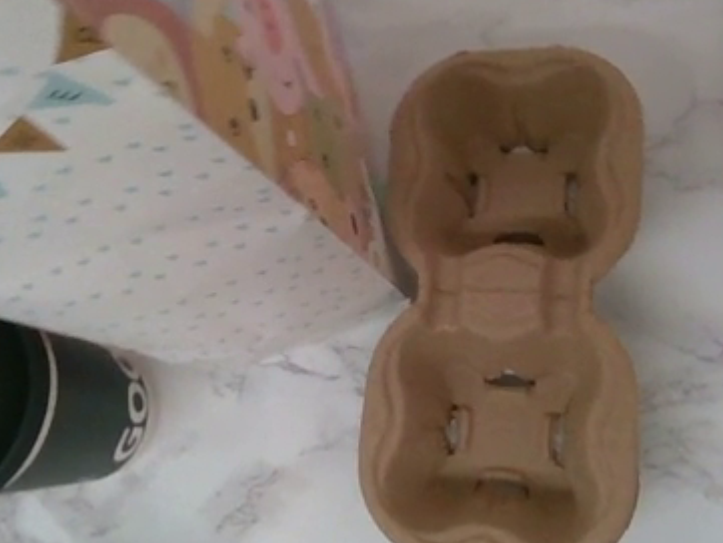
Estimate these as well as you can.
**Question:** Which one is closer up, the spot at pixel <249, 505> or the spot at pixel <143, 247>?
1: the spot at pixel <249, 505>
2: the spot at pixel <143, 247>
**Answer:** 2

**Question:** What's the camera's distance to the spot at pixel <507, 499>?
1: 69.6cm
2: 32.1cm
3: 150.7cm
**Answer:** 2

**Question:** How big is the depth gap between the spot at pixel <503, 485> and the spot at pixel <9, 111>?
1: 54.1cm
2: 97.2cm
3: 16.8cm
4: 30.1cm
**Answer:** 3

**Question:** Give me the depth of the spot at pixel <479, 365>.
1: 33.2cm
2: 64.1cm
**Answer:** 1

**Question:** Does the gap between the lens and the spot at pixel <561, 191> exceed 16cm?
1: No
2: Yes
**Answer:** 2

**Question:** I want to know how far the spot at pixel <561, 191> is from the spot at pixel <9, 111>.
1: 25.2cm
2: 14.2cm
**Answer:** 1

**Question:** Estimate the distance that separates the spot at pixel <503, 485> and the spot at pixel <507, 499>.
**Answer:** 0.9cm

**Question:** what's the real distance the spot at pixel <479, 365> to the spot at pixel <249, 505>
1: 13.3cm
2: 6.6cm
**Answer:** 1

